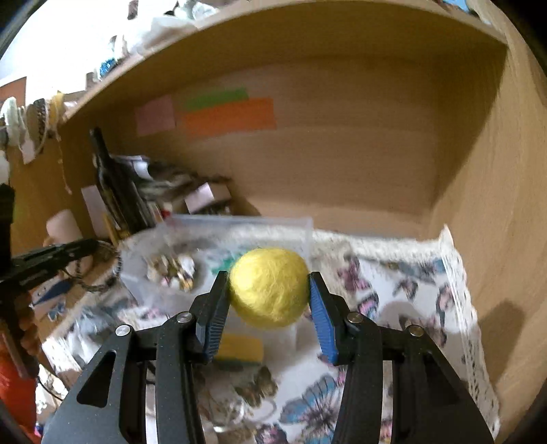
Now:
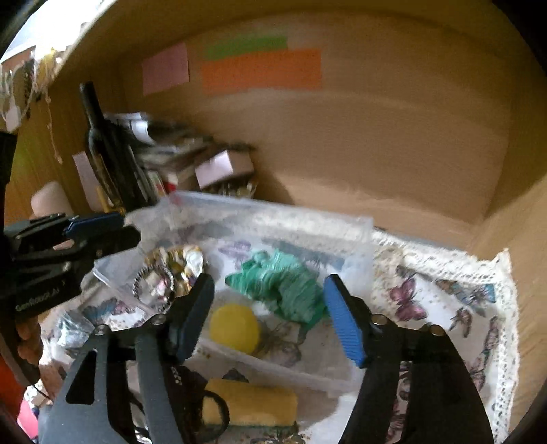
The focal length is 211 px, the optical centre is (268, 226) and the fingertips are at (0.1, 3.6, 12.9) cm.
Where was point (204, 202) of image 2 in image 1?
[193, 221]
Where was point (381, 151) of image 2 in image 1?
[326, 168]
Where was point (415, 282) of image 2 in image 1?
[360, 265]
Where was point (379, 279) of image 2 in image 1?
[330, 266]
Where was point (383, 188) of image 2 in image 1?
[332, 198]
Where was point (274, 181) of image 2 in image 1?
[247, 205]
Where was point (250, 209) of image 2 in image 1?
[229, 225]
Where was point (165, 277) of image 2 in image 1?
[166, 277]
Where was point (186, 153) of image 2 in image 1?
[177, 186]
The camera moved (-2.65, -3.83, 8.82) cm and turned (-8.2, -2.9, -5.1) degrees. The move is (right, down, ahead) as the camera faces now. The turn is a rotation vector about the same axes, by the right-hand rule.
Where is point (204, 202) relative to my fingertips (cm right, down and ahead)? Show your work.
Same point in image 1: (193, 221)
Lens distortion: small
With the camera's turn undone = (193, 221) rotated by (8.2, 2.9, 5.1) degrees = (206, 185)
Parallax in y = 185 - 202 = -17 px
Pixels from centre = 185 - 226 = -41 px
Depth = (focal length * move down - pixels from centre * move ahead) / parallax = (211 * (-3.83) - (-41) * 8.82) / (-17) = (-808.13 - (-361.62)) / (-17) = -446.51 / (-17) = 26.3 cm
Right of the camera: about -8.3 cm
Down from the camera: about -3.2 cm
From the fingertips = (right, down, depth) - fingertips = (-8.3, -3.2, 26.3) - (0.1, 3.6, 12.9) = (-8.4, -6.8, 13.4) cm
Between the fingers? no
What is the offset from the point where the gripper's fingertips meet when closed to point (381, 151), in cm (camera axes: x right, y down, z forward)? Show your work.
Same point in image 1: (326, 168)
Lens distortion: too large to triangulate
Estimated depth: about 25.9 cm
Right of the camera: about 16.3 cm
Down from the camera: about -10.9 cm
From the fingertips = (right, down, depth) - fingertips = (16.3, -10.9, 25.9) - (0.1, 3.6, 12.9) = (16.2, -14.5, 13.0) cm
Between the fingers? no
